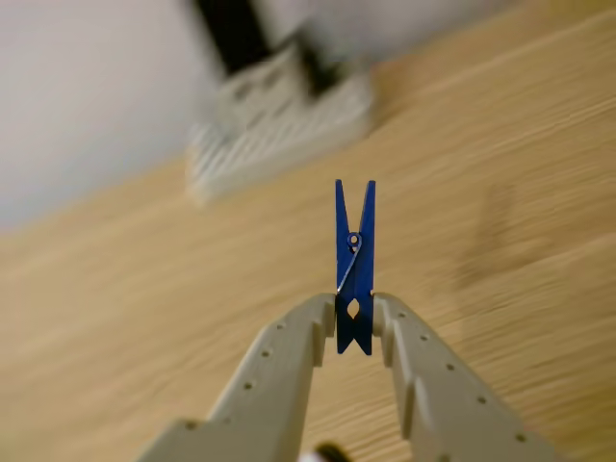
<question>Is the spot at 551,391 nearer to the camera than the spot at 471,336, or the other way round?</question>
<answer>I'd say the spot at 551,391.</answer>
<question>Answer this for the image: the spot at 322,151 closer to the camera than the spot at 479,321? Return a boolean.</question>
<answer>False</answer>
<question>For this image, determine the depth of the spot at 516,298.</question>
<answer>Somewhere near 0.23 m.</answer>
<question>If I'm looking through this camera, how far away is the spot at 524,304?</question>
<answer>I'd say 0.22 m.</answer>
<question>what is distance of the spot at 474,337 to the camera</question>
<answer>The camera is 0.22 m from the spot at 474,337.</answer>
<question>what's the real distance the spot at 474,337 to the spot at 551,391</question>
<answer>About 0.06 m, straight-line.</answer>
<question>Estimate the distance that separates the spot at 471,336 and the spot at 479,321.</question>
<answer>About 0.01 m apart.</answer>
